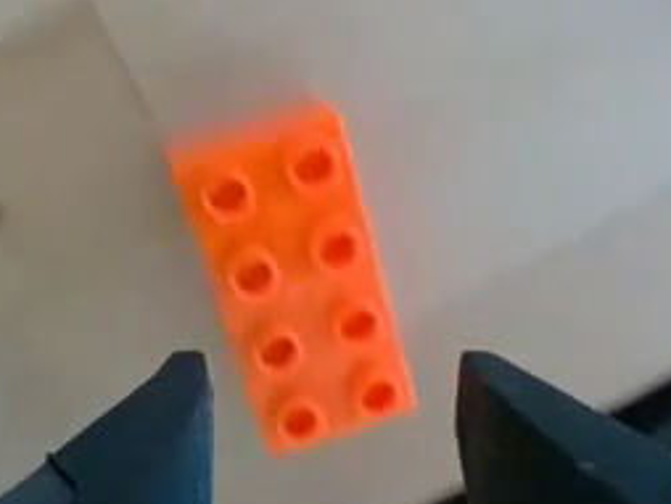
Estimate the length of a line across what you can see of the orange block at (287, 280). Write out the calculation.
Real size ≈ 3.3 cm
Endpoints: (217, 305), (377, 249)
Size in the image = √((377 - 217)² + (305 - 249)²) = 170 px
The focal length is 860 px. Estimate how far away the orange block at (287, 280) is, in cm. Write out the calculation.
Distance from the camera = focal length · real size / size in the image = 860 · 3.3 / 170 = 16.7 cm
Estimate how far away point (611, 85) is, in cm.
18.5
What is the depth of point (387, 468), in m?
0.211
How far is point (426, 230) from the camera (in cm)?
19.0
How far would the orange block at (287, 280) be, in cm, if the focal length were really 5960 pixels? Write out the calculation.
Distance from the camera = focal length · real size / size in the image = 5960 · 3.3 / 170 = 115.7 cm
